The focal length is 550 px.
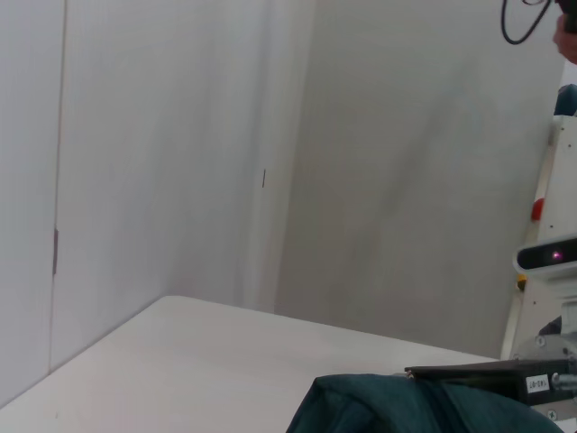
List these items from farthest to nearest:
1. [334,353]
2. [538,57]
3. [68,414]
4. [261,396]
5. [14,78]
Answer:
[538,57] → [334,353] → [261,396] → [68,414] → [14,78]

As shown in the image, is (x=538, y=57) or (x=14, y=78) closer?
(x=14, y=78)

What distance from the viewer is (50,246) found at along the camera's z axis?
0.47 metres

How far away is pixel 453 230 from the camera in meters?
1.38

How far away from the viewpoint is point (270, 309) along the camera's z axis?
4.692 feet

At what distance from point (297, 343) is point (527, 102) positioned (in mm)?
953

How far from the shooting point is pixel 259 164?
1.05 meters

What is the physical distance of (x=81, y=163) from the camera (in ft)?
1.61

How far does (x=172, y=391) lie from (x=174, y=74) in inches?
13.63

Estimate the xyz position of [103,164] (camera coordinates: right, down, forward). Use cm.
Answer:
(-17.1, -5.1, 52.5)

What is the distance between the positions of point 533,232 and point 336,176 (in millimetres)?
511

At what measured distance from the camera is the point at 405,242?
139.2 centimetres

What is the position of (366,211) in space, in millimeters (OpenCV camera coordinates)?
(212, -18, 1386)

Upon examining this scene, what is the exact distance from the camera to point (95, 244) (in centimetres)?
54.3

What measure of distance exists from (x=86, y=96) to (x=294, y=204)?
37.24 inches

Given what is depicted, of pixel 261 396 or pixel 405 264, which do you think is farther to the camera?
pixel 405 264

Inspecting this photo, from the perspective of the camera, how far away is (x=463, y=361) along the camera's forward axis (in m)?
0.71

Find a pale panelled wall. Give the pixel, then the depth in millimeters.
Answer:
(181, 135), 680 millimeters
